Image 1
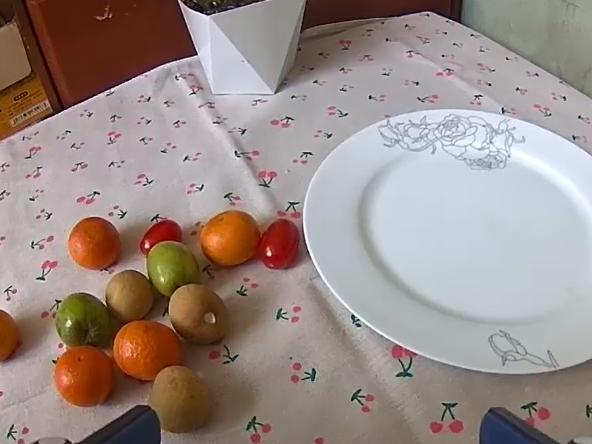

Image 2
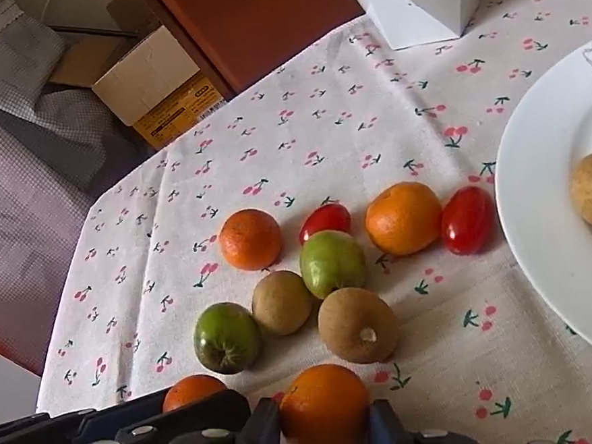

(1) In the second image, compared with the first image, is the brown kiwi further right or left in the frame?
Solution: right
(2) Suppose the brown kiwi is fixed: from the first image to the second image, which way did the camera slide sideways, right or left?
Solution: left
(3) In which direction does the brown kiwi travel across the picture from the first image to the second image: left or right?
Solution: right
